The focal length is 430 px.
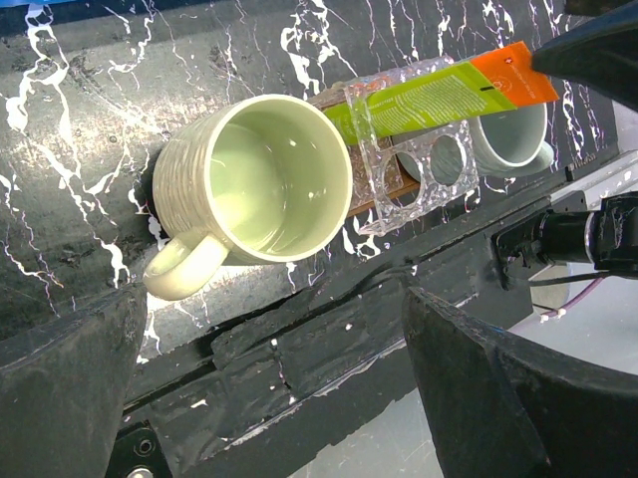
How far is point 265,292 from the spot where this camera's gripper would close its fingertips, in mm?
208

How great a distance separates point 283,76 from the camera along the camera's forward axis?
0.360 meters

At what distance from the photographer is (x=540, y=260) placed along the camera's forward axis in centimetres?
55.7

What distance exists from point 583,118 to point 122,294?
2.248 feet

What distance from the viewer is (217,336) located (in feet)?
1.093

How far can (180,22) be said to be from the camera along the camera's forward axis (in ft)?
1.021

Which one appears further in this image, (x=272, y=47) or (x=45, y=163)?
(x=272, y=47)

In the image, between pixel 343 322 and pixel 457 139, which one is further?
pixel 343 322

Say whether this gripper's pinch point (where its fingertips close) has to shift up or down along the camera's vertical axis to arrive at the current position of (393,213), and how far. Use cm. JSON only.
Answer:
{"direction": "up", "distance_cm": 3.6}

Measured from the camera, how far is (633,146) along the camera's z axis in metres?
0.720

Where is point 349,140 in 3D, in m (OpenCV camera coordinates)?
(0.018, -0.062, 0.275)

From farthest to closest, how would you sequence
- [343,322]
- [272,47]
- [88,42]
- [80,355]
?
1. [343,322]
2. [272,47]
3. [88,42]
4. [80,355]

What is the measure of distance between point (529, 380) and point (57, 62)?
312mm

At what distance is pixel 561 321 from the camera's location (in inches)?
23.65

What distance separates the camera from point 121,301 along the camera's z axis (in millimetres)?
121

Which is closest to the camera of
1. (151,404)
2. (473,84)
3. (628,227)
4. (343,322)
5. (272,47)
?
(473,84)

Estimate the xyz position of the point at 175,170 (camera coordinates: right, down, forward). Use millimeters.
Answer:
(-80, -38, 234)

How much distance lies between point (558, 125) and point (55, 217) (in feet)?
1.973

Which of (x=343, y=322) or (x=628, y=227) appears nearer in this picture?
(x=343, y=322)

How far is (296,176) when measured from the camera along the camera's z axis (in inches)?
11.31

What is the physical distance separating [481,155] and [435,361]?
0.814 feet

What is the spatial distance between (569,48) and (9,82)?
0.310 meters

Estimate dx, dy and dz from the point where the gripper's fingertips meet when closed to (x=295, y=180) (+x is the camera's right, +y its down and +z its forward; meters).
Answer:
(0.000, -0.058, 0.141)

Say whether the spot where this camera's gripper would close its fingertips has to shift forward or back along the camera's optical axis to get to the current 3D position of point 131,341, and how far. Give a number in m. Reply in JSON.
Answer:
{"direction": "back", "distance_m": 0.019}

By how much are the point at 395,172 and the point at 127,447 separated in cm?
26.6

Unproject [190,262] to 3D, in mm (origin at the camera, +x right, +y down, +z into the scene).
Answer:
(-65, 12, 212)

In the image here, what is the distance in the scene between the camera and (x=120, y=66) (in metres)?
0.287
